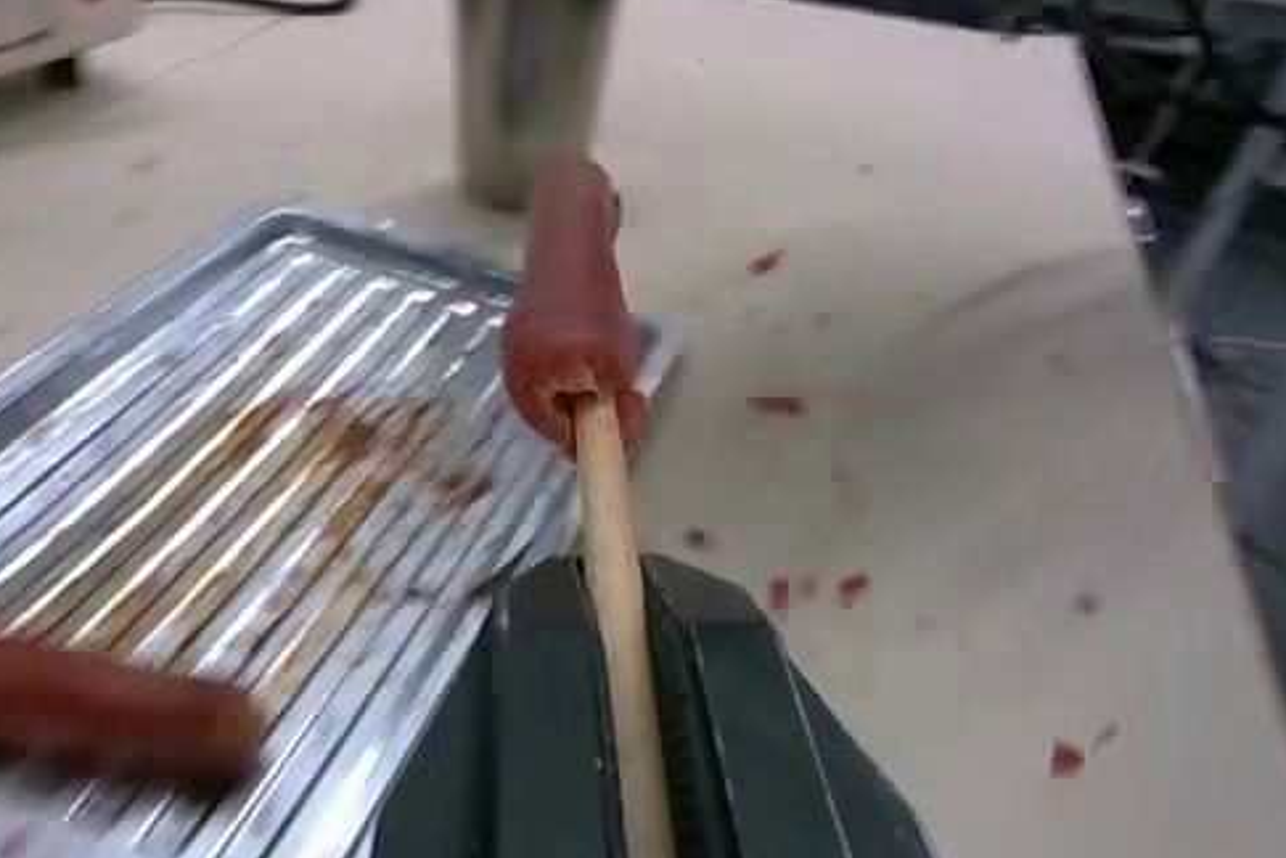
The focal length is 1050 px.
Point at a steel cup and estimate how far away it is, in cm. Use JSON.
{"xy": [535, 48], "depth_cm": 34.1}
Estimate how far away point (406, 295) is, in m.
0.31
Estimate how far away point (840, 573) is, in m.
0.23
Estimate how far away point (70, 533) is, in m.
0.22
